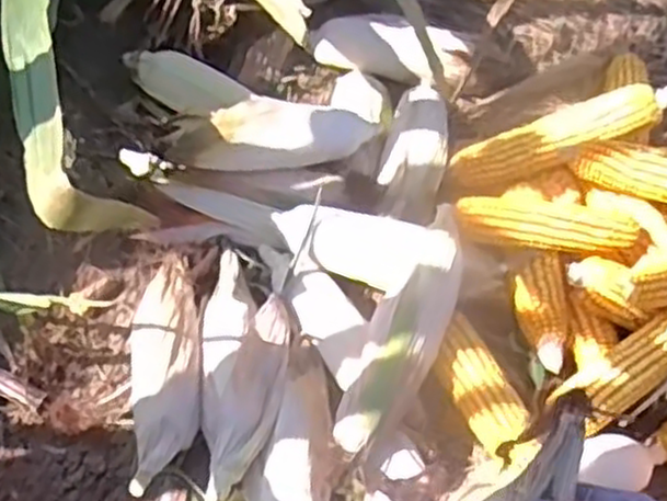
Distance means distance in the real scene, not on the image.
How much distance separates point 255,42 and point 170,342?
1.268 ft

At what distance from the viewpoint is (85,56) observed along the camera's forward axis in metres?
0.91

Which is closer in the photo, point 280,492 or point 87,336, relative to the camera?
point 280,492

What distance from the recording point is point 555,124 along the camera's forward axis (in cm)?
85.0

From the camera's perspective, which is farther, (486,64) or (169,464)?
(486,64)

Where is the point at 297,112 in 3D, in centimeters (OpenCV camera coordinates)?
(-3.8, -13.8, 84.1)

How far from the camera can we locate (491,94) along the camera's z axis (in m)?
0.96

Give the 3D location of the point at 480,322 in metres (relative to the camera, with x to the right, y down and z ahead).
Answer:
(0.140, 0.071, 0.807)

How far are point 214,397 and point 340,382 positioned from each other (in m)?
0.12

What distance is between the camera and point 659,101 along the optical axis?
832mm

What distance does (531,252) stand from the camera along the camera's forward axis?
2.603 ft

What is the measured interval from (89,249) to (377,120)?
1.096ft

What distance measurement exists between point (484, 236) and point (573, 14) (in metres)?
0.40

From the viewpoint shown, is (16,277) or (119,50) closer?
(16,277)

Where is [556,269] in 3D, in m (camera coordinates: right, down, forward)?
(0.205, 0.018, 0.780)

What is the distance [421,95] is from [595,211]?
0.23 m

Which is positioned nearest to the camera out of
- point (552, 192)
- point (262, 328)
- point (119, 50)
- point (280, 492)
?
point (280, 492)

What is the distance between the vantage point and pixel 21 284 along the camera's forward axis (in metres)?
0.81

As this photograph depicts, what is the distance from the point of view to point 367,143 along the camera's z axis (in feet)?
2.92

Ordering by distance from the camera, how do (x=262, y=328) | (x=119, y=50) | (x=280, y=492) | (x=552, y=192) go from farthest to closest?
(x=119, y=50) → (x=552, y=192) → (x=262, y=328) → (x=280, y=492)

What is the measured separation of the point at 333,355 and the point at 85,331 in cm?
24.9

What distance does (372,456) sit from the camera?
69.8cm

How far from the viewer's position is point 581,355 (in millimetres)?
752
